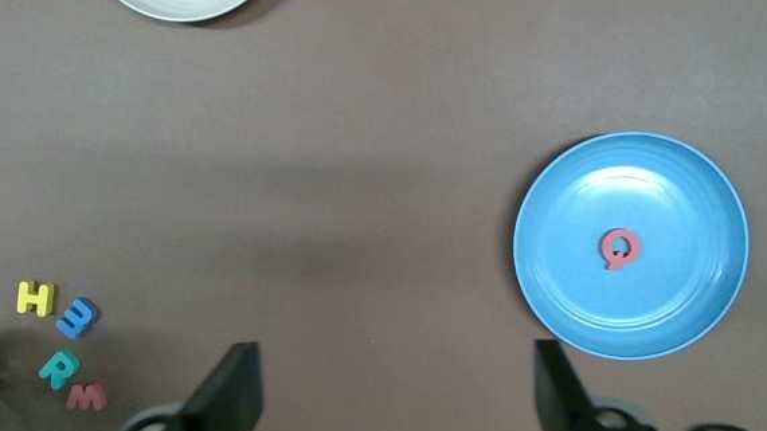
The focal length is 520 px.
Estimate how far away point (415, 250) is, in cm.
47.9
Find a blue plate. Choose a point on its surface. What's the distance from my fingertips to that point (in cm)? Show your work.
Where the fingertips would meet: at (398, 352), depth ≈ 16.4 cm
Blue plate: at (640, 292), depth ≈ 45.9 cm
Ahead = object depth - fingertip depth = 45.9 - 16.4 = 29.5 cm
Right of the fingertips ≈ 19.5 cm
Down from the fingertips ≈ 5.4 cm
Total distance = √(ahead² + right² + down²) = √(29.5² + 19.5² + 5.4²) = 35.8 cm
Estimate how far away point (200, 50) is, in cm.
48.2
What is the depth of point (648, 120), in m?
0.459
